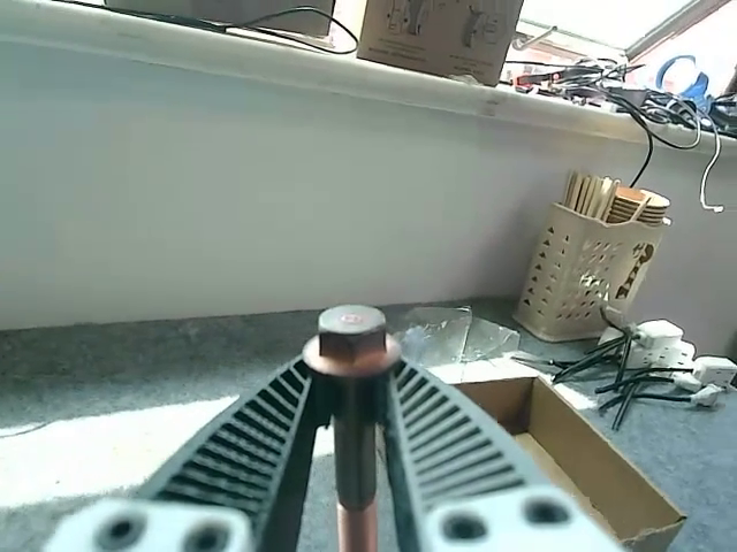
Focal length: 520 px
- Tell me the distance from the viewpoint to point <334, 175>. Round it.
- ~53 cm.
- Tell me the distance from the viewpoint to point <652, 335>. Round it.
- ~59 cm.
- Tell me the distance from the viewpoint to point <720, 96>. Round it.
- ~73 cm.
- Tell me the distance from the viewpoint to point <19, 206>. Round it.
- ~42 cm.
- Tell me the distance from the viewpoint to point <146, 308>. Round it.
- ~50 cm.
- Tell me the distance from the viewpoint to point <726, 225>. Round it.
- ~84 cm.
